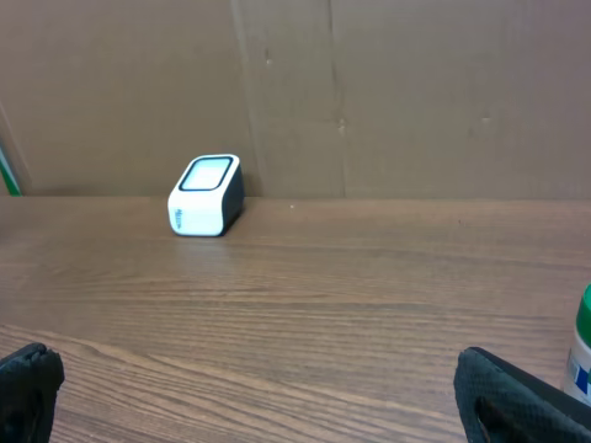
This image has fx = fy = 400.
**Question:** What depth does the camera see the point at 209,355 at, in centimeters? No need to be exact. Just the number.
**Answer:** 36

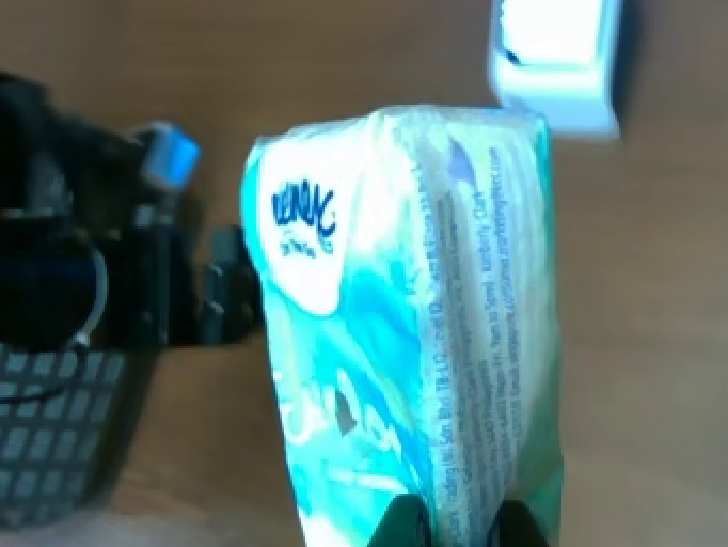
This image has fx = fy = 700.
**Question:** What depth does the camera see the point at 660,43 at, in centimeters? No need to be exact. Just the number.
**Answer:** 50

